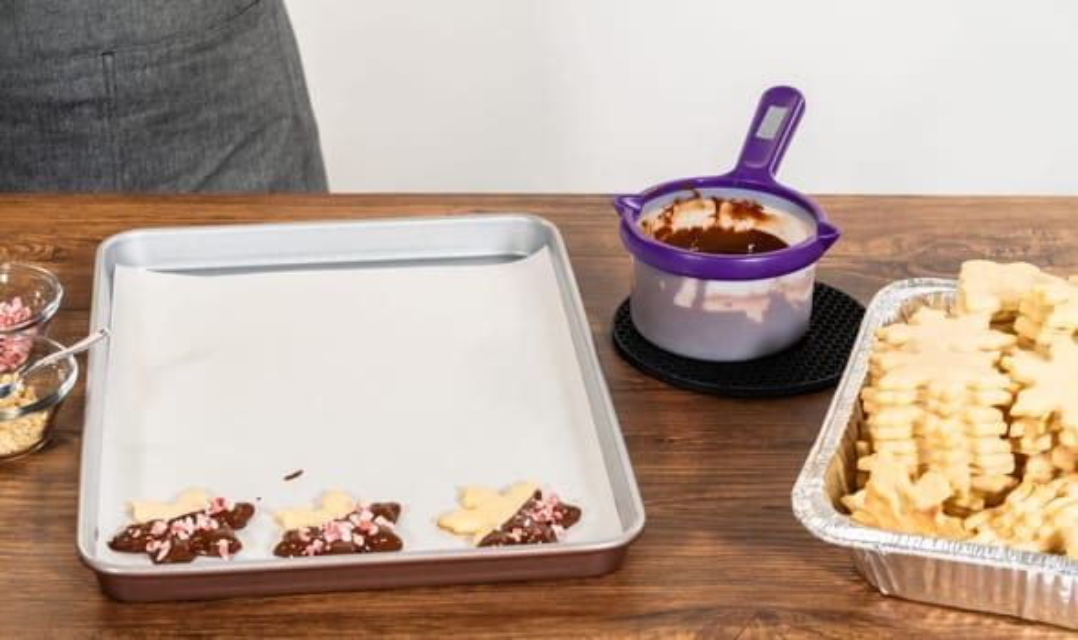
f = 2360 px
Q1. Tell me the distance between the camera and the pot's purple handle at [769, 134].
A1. 5.4 ft or so.

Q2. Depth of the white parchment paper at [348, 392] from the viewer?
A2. Somewhere near 5.0 ft.

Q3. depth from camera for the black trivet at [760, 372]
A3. About 5.1 ft from the camera.

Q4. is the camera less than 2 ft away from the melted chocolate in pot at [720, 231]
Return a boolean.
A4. false

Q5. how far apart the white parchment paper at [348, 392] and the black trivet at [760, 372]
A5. roughly 0.9 ft

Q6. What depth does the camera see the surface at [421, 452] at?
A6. The depth is 4.8 ft.

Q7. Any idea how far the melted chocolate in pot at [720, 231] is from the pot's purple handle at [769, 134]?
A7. Straight line: 0.3 ft.

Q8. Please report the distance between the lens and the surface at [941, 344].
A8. Depth: 4.6 ft.

